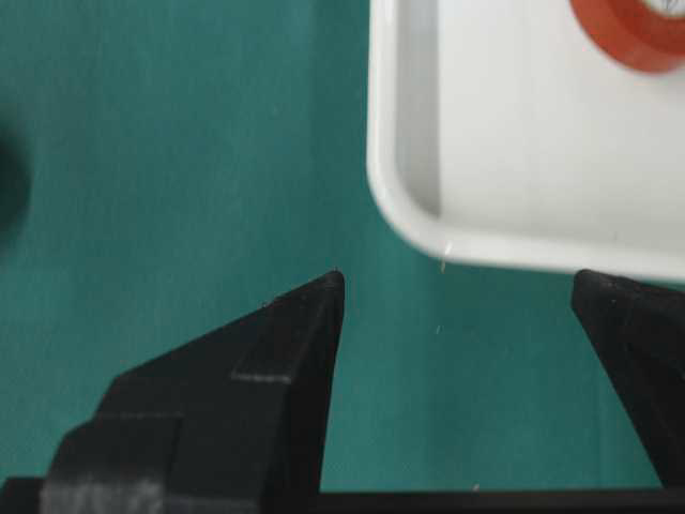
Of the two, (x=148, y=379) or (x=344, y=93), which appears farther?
(x=344, y=93)

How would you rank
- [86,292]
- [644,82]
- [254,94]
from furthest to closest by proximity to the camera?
[644,82] > [254,94] > [86,292]

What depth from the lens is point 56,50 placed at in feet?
0.828

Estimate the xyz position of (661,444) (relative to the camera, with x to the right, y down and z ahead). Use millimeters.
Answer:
(63, 34, 134)

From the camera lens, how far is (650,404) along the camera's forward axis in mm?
136

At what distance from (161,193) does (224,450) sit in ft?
0.619

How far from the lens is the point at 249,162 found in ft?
0.859

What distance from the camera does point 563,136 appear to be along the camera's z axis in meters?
0.299

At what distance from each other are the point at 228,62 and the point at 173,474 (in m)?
0.222

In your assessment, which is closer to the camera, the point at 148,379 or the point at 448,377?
the point at 148,379

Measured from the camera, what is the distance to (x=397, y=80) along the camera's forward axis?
24.0 centimetres

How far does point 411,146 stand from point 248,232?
76 millimetres

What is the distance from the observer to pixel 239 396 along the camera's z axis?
0.284 feet

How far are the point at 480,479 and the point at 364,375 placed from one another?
0.190 feet

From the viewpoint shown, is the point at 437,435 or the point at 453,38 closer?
the point at 437,435

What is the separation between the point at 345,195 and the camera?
0.269 meters

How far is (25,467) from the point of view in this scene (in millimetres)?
220

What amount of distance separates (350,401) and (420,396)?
27mm

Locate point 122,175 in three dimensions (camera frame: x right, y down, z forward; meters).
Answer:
(-0.077, -0.033, 0.249)

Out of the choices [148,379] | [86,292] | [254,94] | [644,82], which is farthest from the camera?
[644,82]

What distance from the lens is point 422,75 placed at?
288mm

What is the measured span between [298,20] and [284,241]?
92 millimetres

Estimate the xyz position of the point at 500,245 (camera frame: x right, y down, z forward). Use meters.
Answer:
(0.053, -0.007, 0.229)
